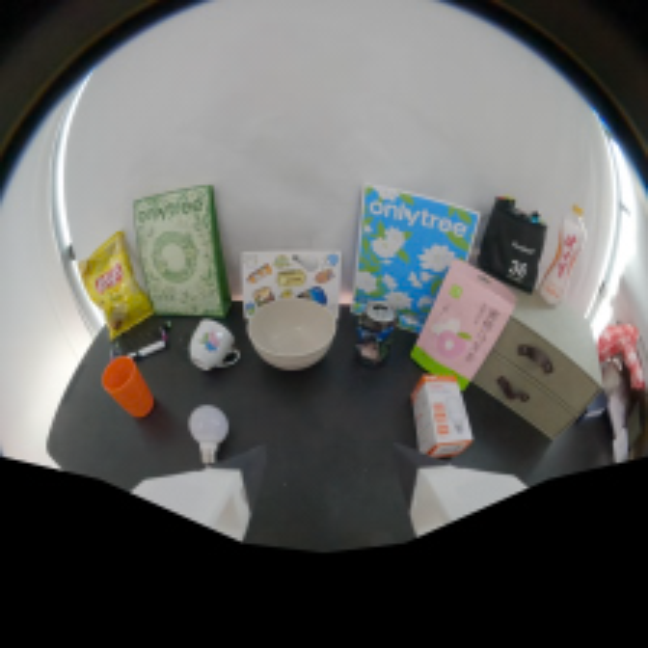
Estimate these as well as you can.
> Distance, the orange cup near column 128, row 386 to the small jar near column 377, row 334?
40.5 cm.
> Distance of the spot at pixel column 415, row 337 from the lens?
52.0 cm.
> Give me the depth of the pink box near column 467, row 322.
37.4 cm.
